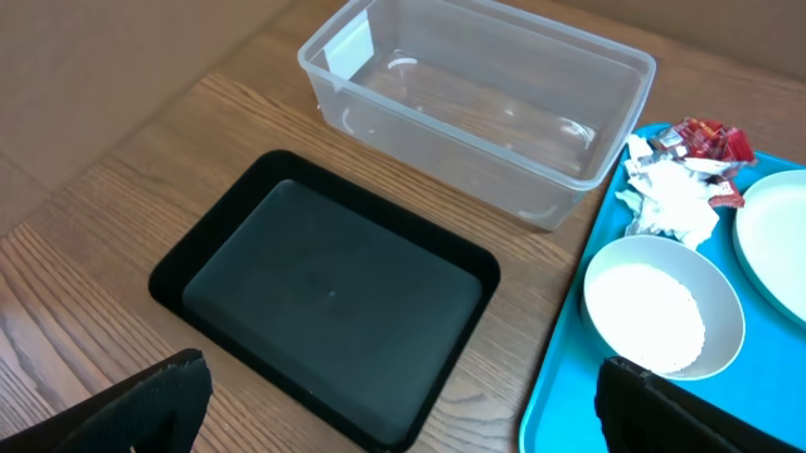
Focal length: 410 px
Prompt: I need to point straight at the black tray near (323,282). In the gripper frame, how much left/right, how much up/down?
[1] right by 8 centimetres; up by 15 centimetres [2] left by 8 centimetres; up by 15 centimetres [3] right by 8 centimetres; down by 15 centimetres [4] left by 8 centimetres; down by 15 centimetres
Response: [4] left by 8 centimetres; down by 15 centimetres

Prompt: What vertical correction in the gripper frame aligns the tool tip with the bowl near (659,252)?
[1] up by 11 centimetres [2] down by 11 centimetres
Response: [2] down by 11 centimetres

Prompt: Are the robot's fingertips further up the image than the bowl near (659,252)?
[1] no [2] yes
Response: [1] no

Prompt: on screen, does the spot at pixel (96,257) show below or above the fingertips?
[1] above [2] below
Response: [1] above

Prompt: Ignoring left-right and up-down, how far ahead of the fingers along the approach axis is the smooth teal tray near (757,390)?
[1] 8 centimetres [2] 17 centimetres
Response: [2] 17 centimetres

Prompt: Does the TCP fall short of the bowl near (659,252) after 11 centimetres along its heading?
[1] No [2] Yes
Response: [2] Yes

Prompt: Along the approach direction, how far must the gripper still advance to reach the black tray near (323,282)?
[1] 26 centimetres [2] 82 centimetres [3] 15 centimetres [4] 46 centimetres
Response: [1] 26 centimetres

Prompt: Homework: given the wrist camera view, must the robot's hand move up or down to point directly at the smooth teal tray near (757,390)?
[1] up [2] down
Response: [2] down

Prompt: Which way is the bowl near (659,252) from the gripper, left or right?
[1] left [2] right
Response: [2] right

